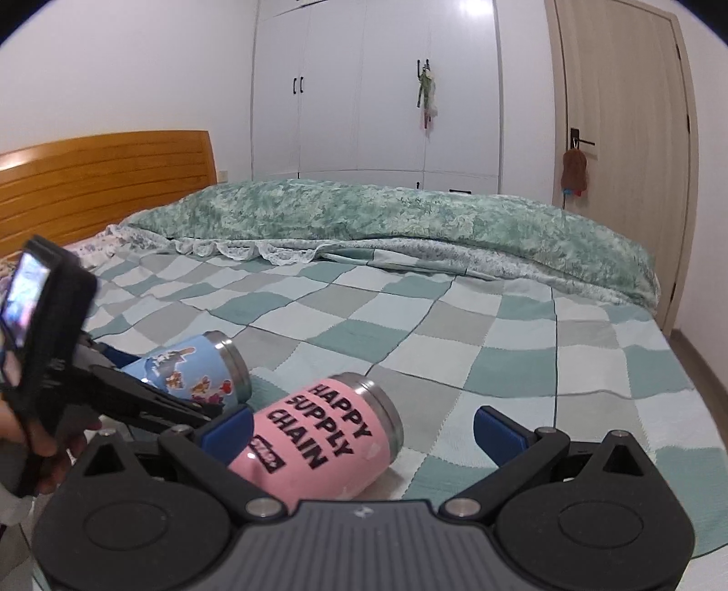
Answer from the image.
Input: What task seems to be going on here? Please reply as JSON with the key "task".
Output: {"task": "handling cup-like containers on a bed with a gripper"}
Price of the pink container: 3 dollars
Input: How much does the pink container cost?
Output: The pink container costs 3 dollars.
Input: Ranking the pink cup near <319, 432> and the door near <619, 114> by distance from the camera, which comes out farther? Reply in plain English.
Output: The door lies farther out.
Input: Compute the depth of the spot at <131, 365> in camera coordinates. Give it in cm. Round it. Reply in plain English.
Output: Approximately 23 centimetres.
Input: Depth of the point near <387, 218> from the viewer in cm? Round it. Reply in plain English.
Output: It's 76 centimetres away.
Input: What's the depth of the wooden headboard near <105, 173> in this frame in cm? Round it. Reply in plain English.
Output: Roughly 114 centimetres from the viewpoint.
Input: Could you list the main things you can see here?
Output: Bed, headboard, pink and blue cylinders, cabinet, door, gripper, hand
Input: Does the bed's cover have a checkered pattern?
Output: Yes, the bed's cover has a checkered pattern.
